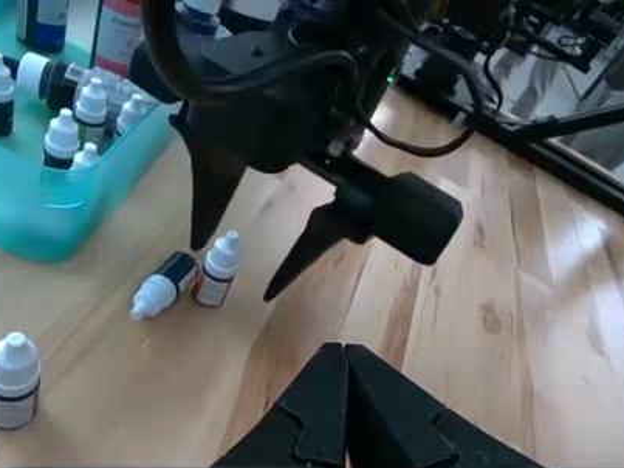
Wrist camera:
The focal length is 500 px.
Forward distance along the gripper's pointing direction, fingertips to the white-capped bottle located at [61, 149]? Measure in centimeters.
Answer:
19.4 cm
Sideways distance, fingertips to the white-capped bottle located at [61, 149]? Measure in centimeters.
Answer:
left: 14.8 cm
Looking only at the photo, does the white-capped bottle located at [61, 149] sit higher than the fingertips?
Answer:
yes
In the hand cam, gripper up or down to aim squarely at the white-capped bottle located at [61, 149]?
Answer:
up
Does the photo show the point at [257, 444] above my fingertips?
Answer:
no
